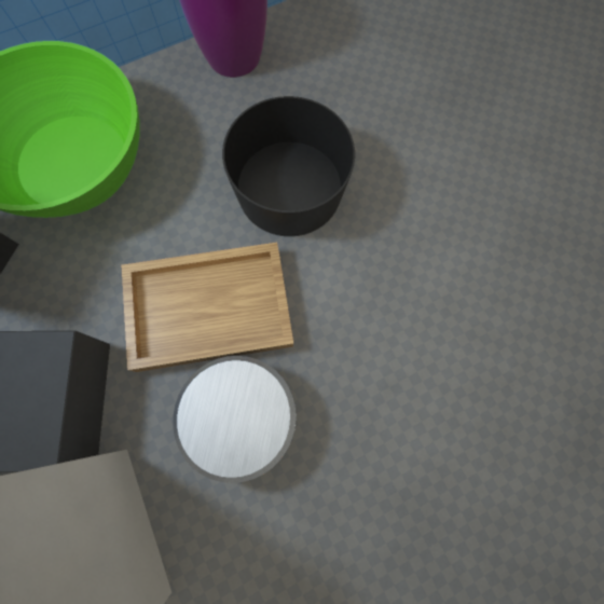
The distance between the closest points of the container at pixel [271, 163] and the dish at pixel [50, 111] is 7 cm.
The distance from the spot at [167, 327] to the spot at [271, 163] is 17 cm.
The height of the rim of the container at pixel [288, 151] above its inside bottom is 5 cm.
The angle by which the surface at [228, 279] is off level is 0 degrees.
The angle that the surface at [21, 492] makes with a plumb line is 0 degrees.
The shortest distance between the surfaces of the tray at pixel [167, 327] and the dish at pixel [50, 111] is 5 cm.
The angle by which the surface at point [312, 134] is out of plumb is 5 degrees.
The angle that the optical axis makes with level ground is 75 degrees.
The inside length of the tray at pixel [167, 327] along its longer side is 11 cm.
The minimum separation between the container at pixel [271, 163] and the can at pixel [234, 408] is 11 cm.
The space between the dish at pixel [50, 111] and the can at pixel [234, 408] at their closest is 15 cm.
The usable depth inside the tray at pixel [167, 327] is 1 cm.
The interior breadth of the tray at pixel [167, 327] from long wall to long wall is 7 cm.
